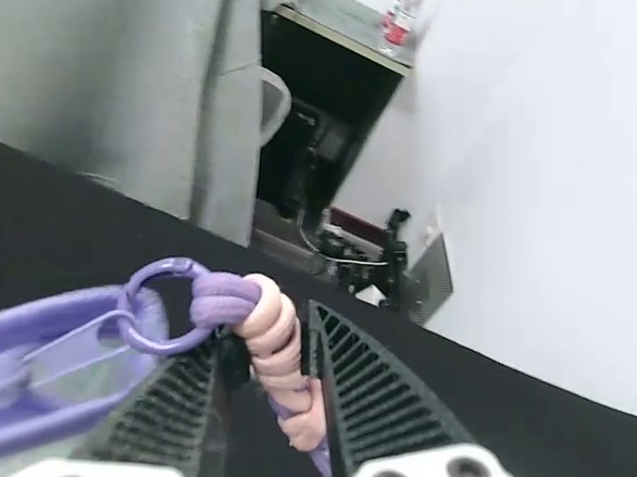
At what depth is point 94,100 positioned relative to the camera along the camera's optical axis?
1.766ft

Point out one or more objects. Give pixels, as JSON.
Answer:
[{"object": "purple ring", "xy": [152, 296]}]

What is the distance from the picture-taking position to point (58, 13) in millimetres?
482

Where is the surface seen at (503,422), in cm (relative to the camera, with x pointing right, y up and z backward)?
(15.5, -15.4, -41.9)

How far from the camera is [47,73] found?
51.2cm

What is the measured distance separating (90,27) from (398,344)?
17.05 inches

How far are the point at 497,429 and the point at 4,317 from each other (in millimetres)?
385

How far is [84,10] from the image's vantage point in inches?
19.07

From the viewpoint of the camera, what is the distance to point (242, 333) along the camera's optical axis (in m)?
0.117

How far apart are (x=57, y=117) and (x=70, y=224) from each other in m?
0.199

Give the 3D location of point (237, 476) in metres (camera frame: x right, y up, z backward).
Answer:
(-0.051, -0.149, -0.310)

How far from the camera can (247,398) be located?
0.353m

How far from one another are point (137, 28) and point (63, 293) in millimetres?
292

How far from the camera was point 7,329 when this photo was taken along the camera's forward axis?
13.3 centimetres

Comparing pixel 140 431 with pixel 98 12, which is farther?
pixel 98 12

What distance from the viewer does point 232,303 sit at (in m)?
0.117

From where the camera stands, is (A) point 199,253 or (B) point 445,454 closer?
(B) point 445,454
